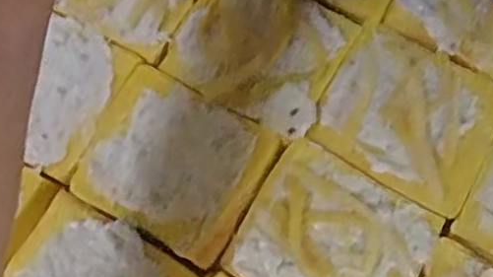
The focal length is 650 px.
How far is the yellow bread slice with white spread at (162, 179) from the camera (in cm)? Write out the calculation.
Endpoints: (99, 121), (248, 205)
Real size ≈ 10.2 cm
Size in pixels = √((248 − 99)² + (205 − 121)²) = 171 px
Depth = focal length × real size / size in pixels = 650 × 10.2 / 171 = 38.8 cm
